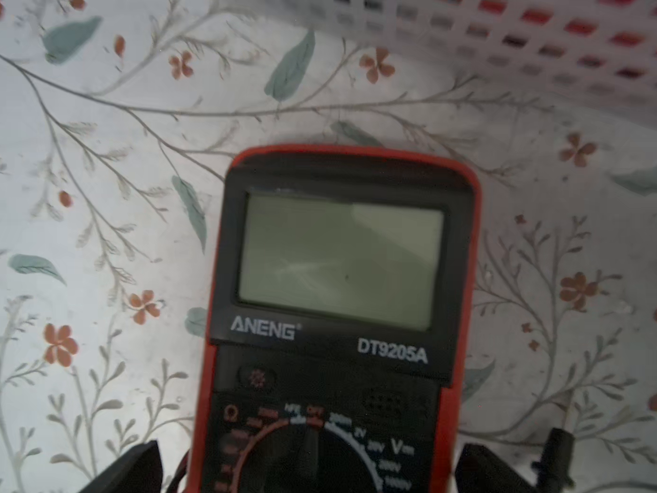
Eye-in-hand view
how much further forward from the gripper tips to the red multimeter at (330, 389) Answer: 1.2 centimeters
